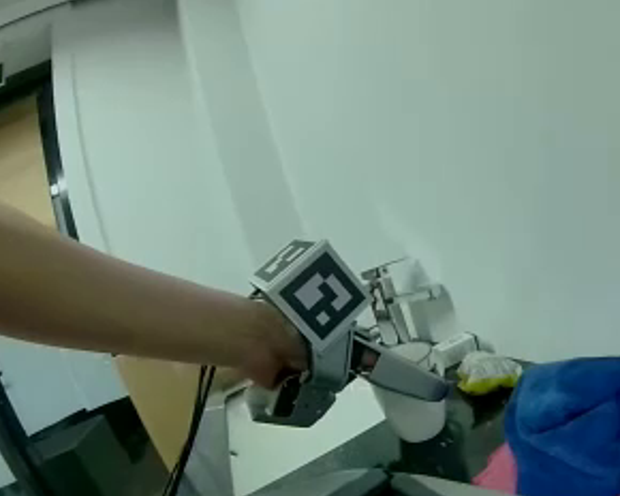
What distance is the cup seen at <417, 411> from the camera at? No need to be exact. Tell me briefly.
Approximately 0.28 m.

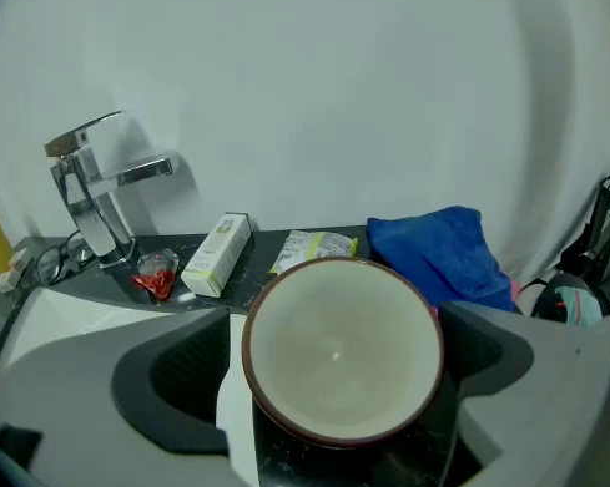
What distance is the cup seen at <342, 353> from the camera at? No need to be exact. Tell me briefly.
Approximately 0.09 m.

